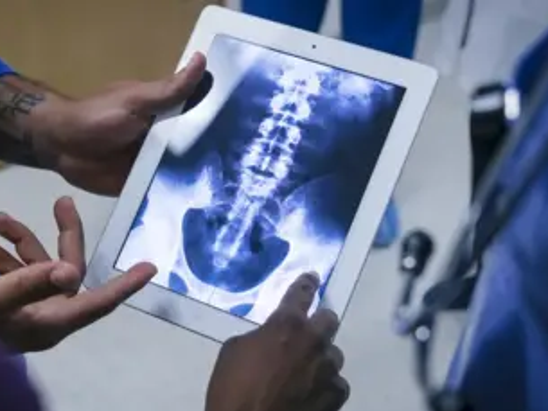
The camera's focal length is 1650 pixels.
[request] Determine the physical width of the white tablet.
Options: 14 centimetres | 50 centimetres | 32 centimetres | 21 centimetres
[reply] 21 centimetres
